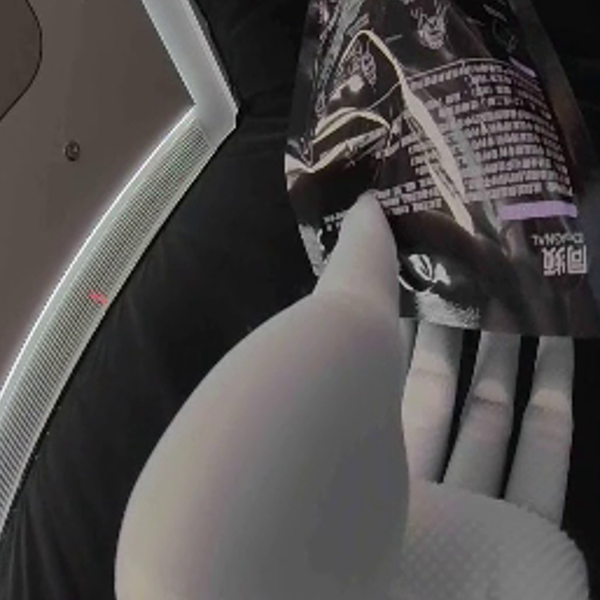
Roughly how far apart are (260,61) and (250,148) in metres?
0.36

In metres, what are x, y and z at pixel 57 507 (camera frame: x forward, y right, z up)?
(0.828, -0.864, -0.573)

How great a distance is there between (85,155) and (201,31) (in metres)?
0.74

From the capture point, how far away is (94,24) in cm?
93.5

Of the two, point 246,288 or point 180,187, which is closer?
point 246,288

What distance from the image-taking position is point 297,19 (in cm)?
107.4

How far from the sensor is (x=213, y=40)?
1366 mm

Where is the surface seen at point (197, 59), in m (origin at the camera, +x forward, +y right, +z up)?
(1.338, -0.506, 0.941)

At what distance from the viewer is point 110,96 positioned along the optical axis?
107.6 centimetres

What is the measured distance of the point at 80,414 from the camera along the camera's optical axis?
98.8 centimetres

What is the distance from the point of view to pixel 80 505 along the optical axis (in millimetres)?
798

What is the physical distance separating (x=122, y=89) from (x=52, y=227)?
0.53 m

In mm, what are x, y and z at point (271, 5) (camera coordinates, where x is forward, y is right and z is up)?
(1089, -123, 968)

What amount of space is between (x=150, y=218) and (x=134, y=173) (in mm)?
175

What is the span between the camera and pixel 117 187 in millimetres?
1196

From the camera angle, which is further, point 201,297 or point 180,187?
point 180,187

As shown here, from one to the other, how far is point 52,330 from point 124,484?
64.7cm

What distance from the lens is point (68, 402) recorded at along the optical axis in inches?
41.31

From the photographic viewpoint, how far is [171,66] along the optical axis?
1248 mm

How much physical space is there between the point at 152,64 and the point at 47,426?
4.314 feet

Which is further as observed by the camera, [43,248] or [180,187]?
[180,187]
